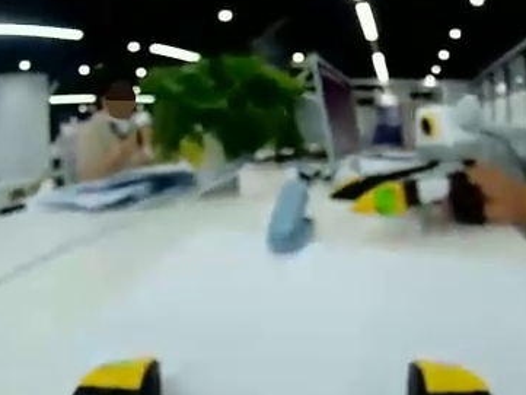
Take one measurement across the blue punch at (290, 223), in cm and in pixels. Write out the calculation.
Actual span ≈ 5.9 cm
Edge pixels: (290, 181), (290, 252)
Apparent span = 252 − 181 = 71 px
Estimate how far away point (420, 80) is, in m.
5.78
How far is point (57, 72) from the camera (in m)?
3.81
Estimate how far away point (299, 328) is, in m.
0.16
